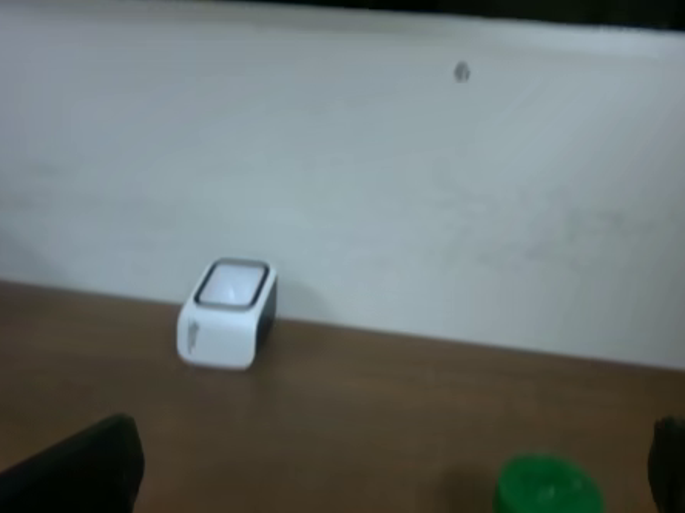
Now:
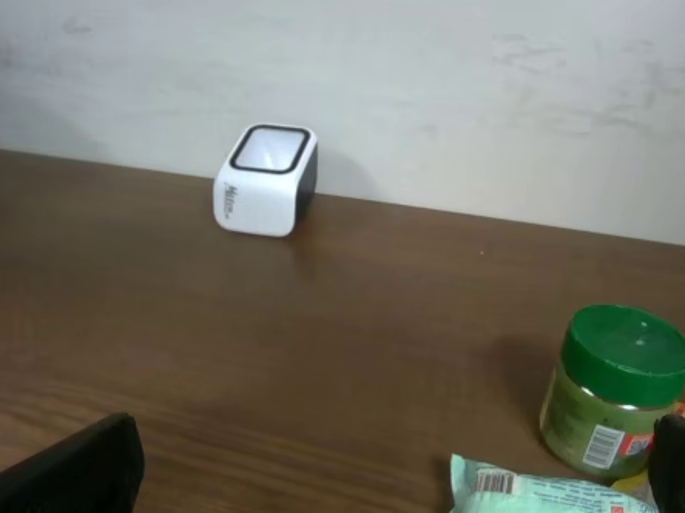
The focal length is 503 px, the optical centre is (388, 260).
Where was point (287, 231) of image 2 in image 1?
[248, 364]
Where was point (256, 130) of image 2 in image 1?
[220, 264]
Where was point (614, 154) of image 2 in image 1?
[544, 282]
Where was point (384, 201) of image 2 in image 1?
[340, 323]
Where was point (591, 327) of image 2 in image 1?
[518, 478]
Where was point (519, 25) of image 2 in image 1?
[454, 176]
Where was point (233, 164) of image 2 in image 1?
[197, 299]
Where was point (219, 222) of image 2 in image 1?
[182, 356]
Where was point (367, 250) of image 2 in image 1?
[324, 379]
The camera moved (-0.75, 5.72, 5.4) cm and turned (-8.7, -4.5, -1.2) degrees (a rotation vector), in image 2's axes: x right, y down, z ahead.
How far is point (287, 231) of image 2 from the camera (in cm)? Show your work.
In image 1: (248, 364)
Lens distortion: small
Corrected for the turn = (248, 364) rotated by (8.7, 4.5, 1.2) degrees = (291, 283)
Shift in y = 283 − 231 = 52 px
Pixels from centre = 283 − 260 = 23 px
Depth = (focal length × move down − pixels from centre × move ahead) / shift = (503 × 5.72 − 23 × 5.4) / 52 = (2877.16 − 124.2) / 52 = 2752.96 / 52 = 52.9 cm
